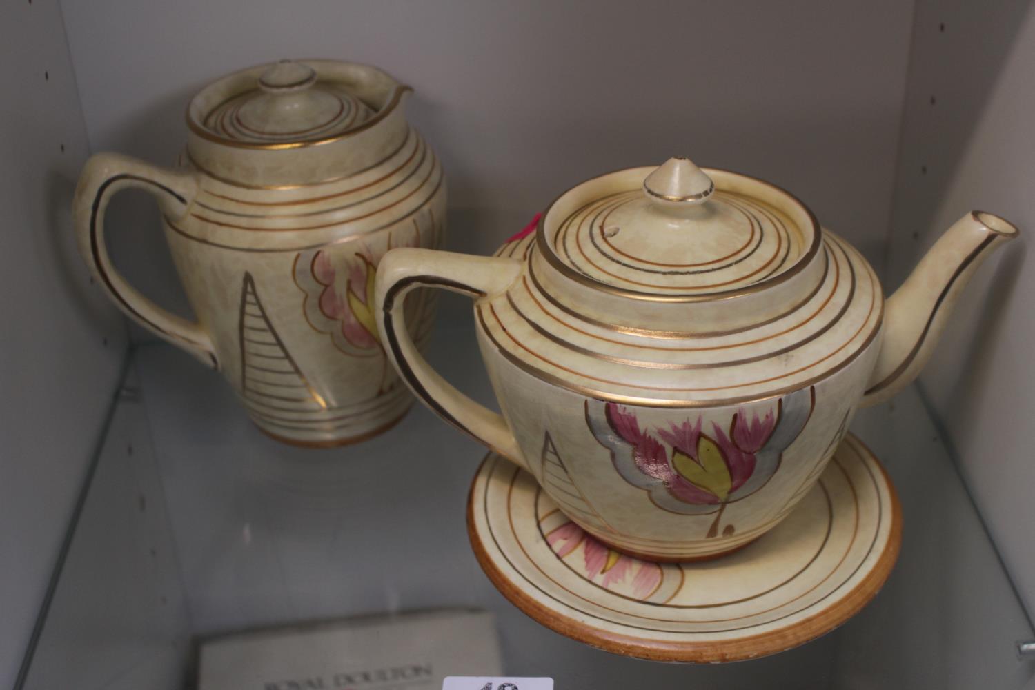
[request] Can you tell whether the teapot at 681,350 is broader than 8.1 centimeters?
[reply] Yep.
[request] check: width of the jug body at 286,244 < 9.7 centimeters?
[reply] Nope.
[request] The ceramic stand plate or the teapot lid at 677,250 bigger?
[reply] The ceramic stand plate.
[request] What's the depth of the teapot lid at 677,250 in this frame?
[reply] 59.6 centimeters.
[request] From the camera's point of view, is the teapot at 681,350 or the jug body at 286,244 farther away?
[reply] The jug body.
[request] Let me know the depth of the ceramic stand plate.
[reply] 63.8 centimeters.
